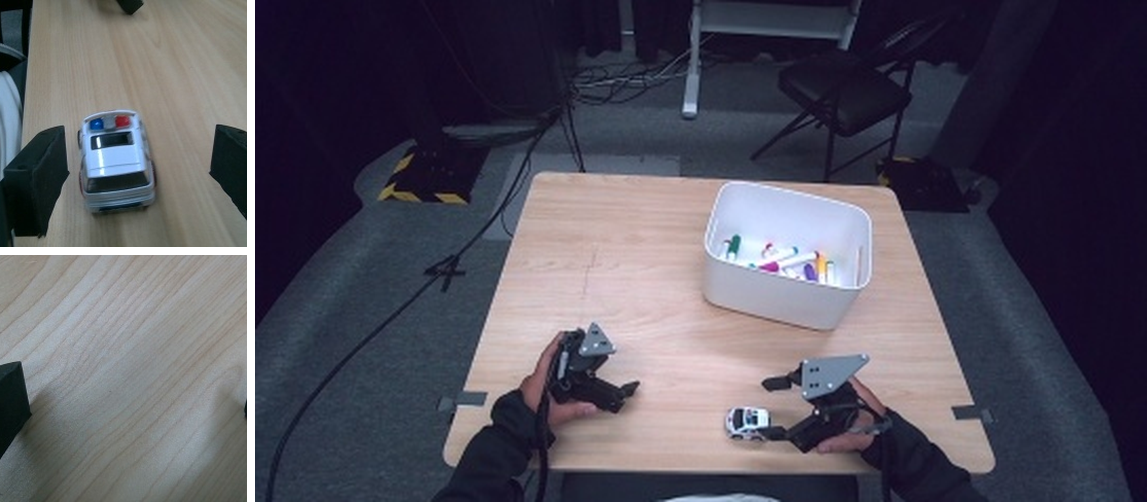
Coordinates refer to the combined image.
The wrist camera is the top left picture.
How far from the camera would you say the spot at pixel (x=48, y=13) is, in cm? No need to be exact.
26 cm.
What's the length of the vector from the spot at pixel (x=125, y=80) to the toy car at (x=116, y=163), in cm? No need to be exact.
9 cm.
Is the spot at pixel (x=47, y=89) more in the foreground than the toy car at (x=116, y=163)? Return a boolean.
False
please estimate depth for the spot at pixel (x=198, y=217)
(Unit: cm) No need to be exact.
12 cm.
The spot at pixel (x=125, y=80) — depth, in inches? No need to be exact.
7 in.
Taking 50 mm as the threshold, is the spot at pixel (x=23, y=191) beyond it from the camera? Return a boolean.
True
